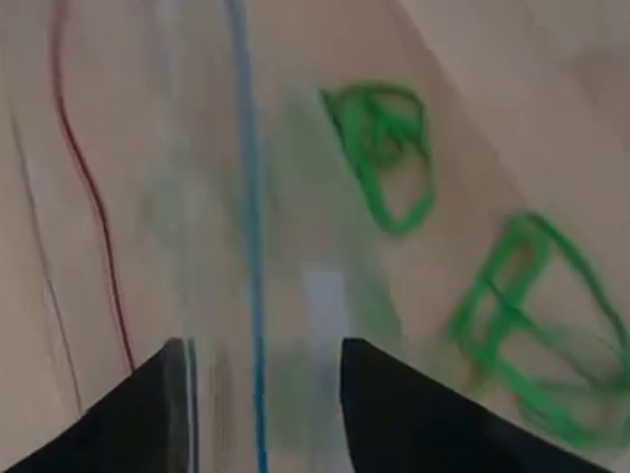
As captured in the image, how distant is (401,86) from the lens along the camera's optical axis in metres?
0.26

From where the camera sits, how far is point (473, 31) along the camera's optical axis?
0.864 ft

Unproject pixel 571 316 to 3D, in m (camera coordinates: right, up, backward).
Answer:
(0.099, -0.032, -0.244)

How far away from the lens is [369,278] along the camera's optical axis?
0.827 feet

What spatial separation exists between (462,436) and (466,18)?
0.754ft

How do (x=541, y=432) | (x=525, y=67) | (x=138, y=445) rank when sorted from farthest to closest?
1. (x=525, y=67)
2. (x=541, y=432)
3. (x=138, y=445)

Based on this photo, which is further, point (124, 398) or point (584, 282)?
point (584, 282)

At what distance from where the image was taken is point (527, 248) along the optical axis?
249 millimetres

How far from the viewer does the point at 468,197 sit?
0.25m

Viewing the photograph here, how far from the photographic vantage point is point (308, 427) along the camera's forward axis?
245mm

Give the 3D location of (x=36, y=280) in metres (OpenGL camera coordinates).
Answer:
(-0.135, -0.021, -0.263)

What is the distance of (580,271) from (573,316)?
18 mm

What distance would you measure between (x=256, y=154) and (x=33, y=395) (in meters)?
0.15

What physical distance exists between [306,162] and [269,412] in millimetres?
111

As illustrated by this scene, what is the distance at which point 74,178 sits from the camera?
26.9 centimetres

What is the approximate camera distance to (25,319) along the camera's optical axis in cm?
26.1

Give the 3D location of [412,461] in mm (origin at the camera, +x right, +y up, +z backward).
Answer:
(13, -31, -80)

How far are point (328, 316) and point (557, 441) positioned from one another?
0.327 ft

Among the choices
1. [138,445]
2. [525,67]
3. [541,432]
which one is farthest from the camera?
[525,67]

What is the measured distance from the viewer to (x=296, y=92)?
0.872 feet

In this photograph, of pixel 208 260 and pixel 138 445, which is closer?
pixel 138 445

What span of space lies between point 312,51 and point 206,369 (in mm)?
151

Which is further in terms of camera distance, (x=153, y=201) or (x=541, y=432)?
(x=153, y=201)
